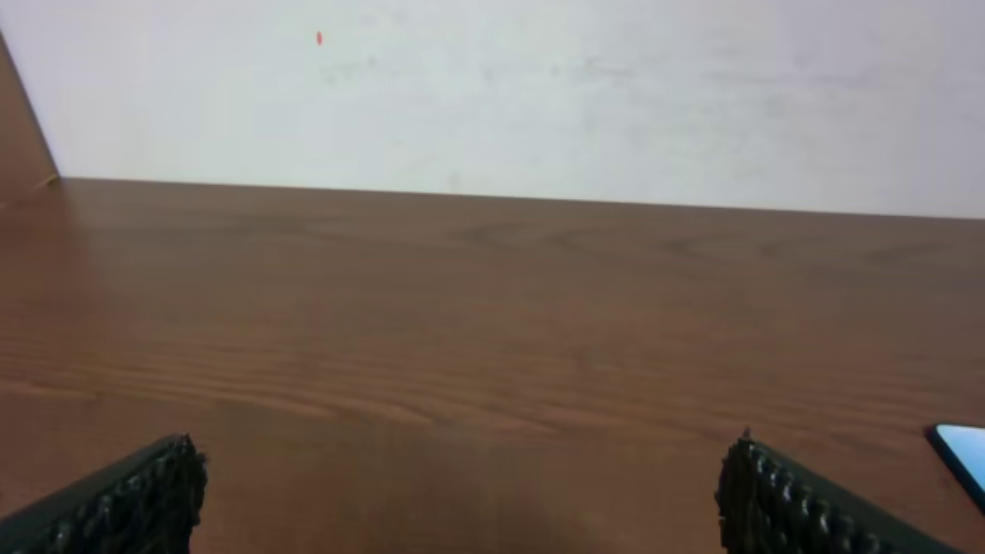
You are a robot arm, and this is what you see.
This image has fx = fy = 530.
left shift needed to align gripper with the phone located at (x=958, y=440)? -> No
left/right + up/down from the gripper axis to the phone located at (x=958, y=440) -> It's 28.4 cm right and 14.5 cm down.
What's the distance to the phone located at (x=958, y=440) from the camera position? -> I'd estimate 30.4 cm.
